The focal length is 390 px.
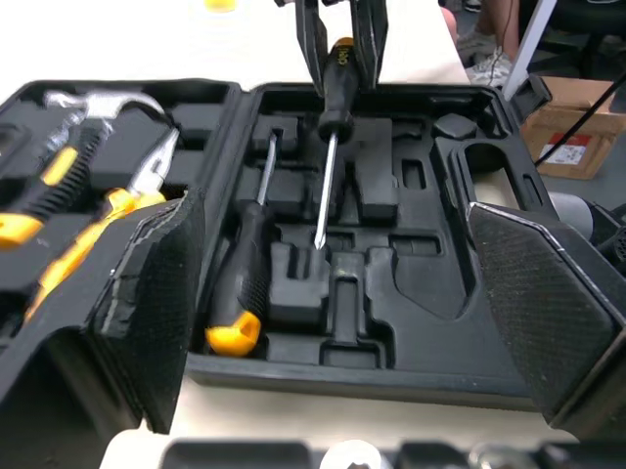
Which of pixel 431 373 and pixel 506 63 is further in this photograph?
pixel 506 63

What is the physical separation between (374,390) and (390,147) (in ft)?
0.513

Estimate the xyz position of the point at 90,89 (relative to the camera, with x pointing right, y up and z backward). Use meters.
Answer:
(-0.172, 0.113, -0.297)

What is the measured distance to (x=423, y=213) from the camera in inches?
9.02

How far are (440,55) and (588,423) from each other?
0.421 meters

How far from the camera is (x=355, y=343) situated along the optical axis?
6.97 inches

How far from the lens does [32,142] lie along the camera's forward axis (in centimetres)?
25.9

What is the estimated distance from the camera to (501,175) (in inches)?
9.78

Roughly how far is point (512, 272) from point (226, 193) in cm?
17.1

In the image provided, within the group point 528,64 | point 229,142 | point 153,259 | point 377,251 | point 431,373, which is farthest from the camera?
point 528,64

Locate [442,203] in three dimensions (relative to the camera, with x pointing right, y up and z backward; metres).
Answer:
(0.079, 0.018, -0.232)

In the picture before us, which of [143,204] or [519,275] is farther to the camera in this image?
[143,204]

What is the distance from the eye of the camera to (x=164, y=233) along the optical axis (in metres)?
0.070

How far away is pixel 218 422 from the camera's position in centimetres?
16.8

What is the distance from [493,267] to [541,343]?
0.022m

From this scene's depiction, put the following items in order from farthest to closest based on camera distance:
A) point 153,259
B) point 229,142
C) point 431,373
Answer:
point 229,142
point 431,373
point 153,259

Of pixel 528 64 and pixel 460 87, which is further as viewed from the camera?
pixel 528 64

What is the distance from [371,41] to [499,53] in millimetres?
1450

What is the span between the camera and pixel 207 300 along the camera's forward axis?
0.603 ft

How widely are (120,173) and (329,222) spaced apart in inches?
5.16

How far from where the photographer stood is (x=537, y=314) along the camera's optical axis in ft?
0.240

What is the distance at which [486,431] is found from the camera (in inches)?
6.21

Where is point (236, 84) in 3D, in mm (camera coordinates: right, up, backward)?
(-58, 114, -292)
